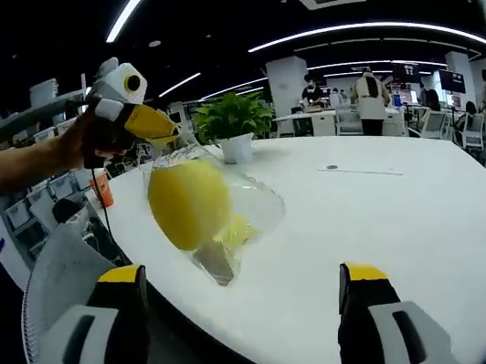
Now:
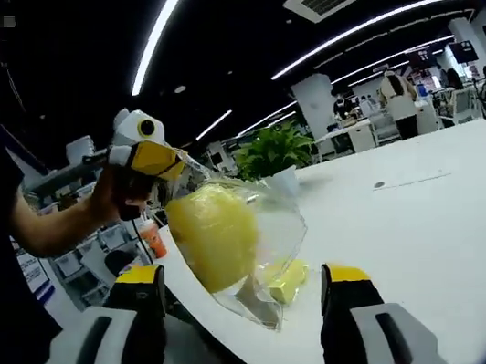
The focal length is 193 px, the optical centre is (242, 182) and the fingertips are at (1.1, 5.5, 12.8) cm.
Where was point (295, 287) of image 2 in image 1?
[241, 245]
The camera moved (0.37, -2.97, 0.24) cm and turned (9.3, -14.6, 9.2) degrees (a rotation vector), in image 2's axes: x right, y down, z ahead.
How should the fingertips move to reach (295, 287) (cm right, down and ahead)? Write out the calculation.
Same point in image 1: (241, 245)
Lens distortion: too large to triangulate
Estimated depth ≈ 29.6 cm
Right of the camera ≈ 9.3 cm
Down from the camera ≈ 18.7 cm
Offset = (right, down, depth) - fingertips = (9.3, 18.7, 29.6) - (1.1, 5.5, 12.8) = (8.2, 13.2, 16.8) cm
If I closed now, would that point be between the fingertips? no
